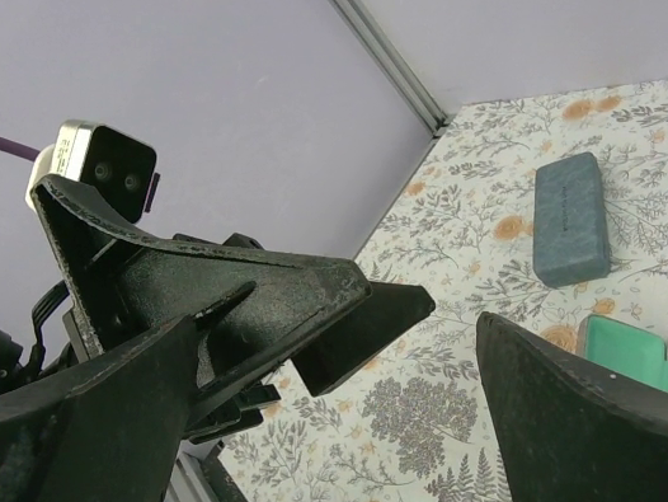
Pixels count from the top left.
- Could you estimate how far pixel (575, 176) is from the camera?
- around 548mm
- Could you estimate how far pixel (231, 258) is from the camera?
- around 154mm
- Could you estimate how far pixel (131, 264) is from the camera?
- around 166mm
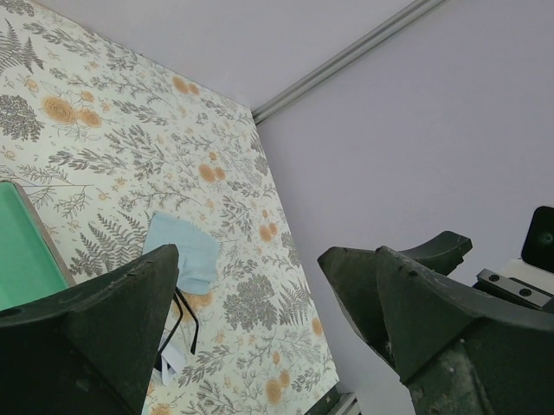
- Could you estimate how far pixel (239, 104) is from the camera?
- around 879mm
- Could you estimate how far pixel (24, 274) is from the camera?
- around 310mm
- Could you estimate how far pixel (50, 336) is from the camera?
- around 67mm
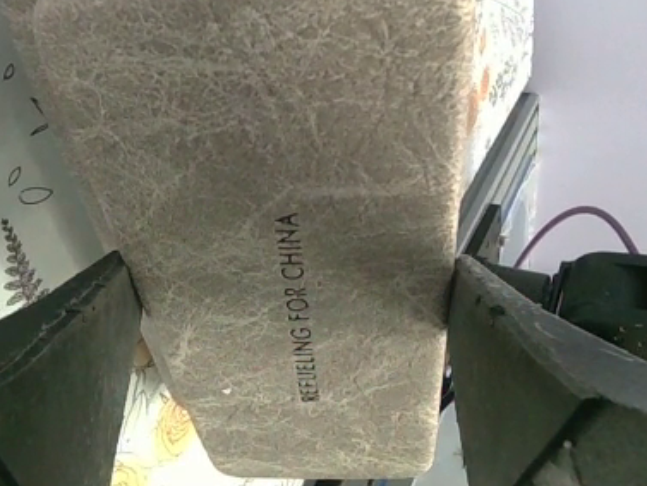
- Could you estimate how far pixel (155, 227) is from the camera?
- around 126mm
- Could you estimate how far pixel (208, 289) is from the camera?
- around 137mm
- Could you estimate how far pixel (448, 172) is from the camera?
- around 114mm
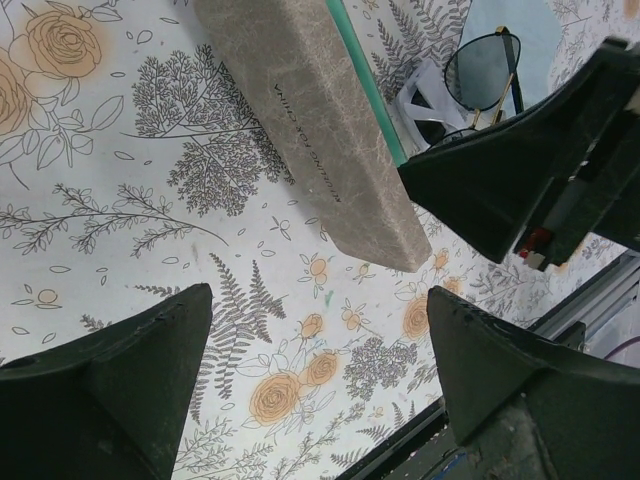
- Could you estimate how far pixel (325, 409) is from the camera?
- around 309mm
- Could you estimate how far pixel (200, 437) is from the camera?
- around 250mm
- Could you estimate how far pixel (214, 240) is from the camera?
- around 226mm
